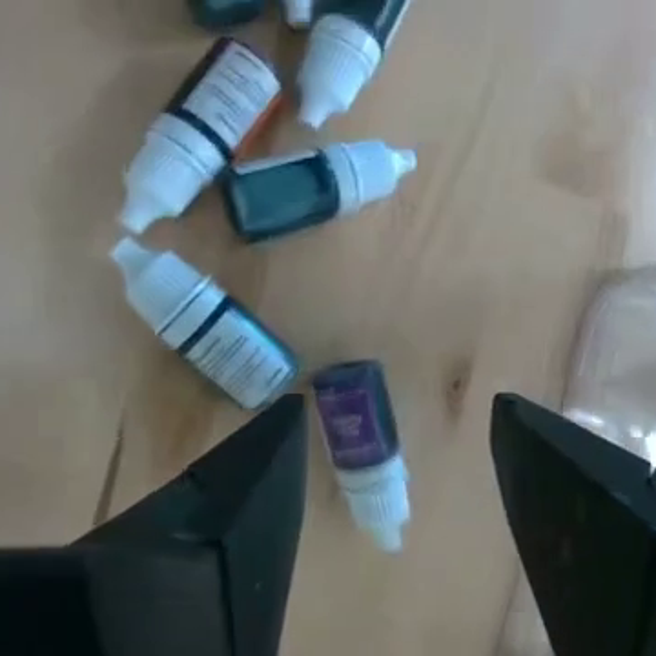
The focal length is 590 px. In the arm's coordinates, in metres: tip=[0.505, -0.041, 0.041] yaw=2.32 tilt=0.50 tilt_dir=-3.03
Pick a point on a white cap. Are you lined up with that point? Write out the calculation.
White cap: at (376, 498)
Where the gripper would land: (359, 410)
Offset right in the image ≈ 0.005 m
Offset up in the image ≈ -0.022 m
Image right, in the arm's axes = (cos(yaw), sin(yaw)) = (cos(2.32), sin(2.32)) = (-0.681, 0.732)
Image up, in the arm's axes = (-sin(yaw), cos(yaw)) = (-0.732, -0.681)
Move = offset right · image right + offset up · image up = 0.005 · (-0.681, 0.732) + (-0.022) · (-0.732, -0.681) = (0.013, 0.019) m
Target = tip + move = (0.505, -0.041) + (0.013, 0.019) = (0.518, -0.022) m
Distance to move = √(0.013² + 0.019²) = 0.023 m
Lined up (within 0.02 m)? 0.023 ≥ 0.02, so no
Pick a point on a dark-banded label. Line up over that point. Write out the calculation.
Dark-banded label: at (205, 328)
Where the gripper would land: (359, 410)
Offset right in the image ≈ -0.036 m
Offset up in the image ≈ 0.019 m
Image right, in the arm's axes = (cos(yaw), sin(yaw)) = (cos(2.32), sin(2.32)) = (-0.681, 0.732)
Image up, in the arm's axes = (-sin(yaw), cos(yaw)) = (-0.732, -0.681)
Move = offset right · image right + offset up · image up = -0.036 · (-0.681, 0.732) + 0.019 · (-0.732, -0.681) = (0.011, -0.039) m
Target = tip + move = (0.505, -0.041) + (0.011, -0.039) = (0.516, -0.080) m
Distance to move = √(0.011² + (-0.039)²) = 0.041 m
Lined up before moving (within 0.02 m)? 0.041 ≥ 0.02, so no
